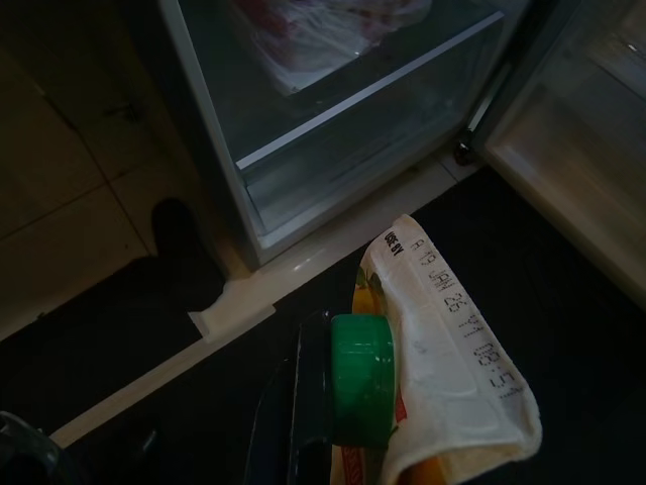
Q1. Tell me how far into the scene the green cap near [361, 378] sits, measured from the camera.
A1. 3.1 in

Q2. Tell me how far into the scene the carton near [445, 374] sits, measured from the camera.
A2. 2.9 in

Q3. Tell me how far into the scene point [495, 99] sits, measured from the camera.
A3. 27.2 in

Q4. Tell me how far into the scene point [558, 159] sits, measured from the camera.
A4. 26.4 in

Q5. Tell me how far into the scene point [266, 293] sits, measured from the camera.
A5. 28.4 in

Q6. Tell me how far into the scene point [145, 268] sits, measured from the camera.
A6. 28.5 in

